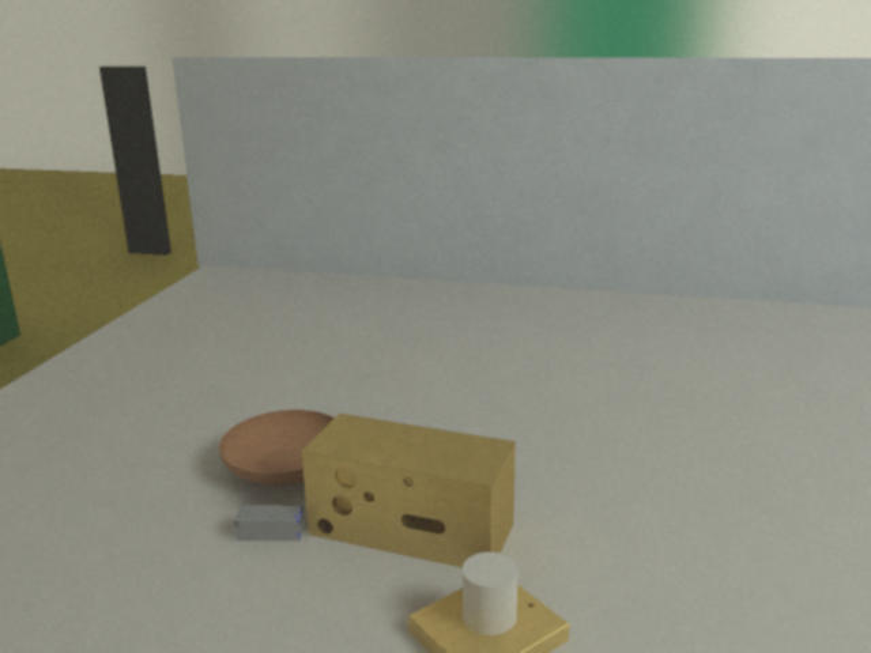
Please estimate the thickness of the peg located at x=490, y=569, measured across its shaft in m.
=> Around 0.039 metres
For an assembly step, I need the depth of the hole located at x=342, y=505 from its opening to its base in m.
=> Around 0.008 metres
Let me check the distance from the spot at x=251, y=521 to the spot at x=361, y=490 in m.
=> Around 0.103 metres
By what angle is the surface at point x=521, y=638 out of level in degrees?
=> Around 0°
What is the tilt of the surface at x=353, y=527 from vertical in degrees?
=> Around 0°
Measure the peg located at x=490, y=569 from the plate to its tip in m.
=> Around 0.041 metres
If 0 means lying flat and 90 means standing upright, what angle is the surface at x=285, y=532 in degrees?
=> Around 90°
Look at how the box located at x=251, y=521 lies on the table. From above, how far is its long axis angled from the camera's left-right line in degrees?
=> Around 1°
